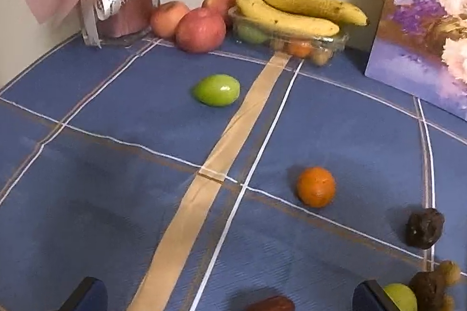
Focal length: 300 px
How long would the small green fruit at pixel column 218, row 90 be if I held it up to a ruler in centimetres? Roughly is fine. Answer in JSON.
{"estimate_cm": 5}
